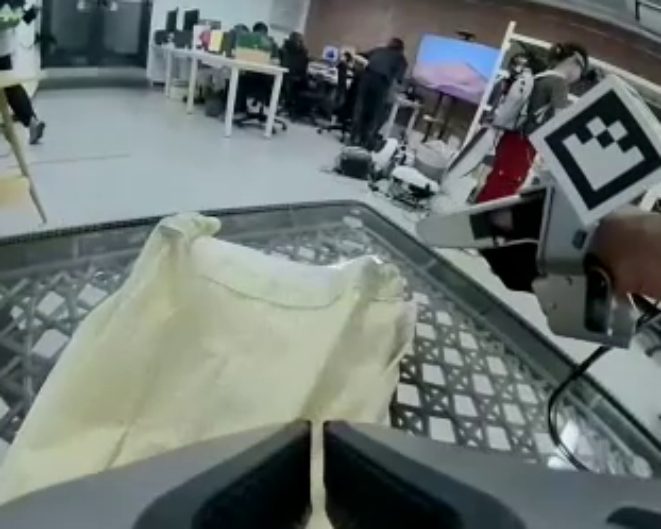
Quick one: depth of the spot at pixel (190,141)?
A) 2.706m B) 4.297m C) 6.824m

A)

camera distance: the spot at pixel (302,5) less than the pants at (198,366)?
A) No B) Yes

A)

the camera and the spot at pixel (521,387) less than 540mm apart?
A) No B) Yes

B)

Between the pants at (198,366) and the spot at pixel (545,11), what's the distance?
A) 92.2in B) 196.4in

B)

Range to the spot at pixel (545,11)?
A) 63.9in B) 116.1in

B)

